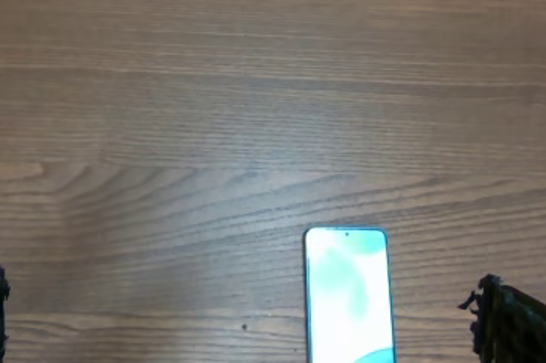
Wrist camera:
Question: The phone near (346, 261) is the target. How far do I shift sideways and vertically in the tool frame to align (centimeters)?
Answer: Move 8.9 cm right and 22.3 cm down.

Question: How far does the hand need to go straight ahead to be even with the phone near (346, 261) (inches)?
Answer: 10.6 in in the pointing direction.

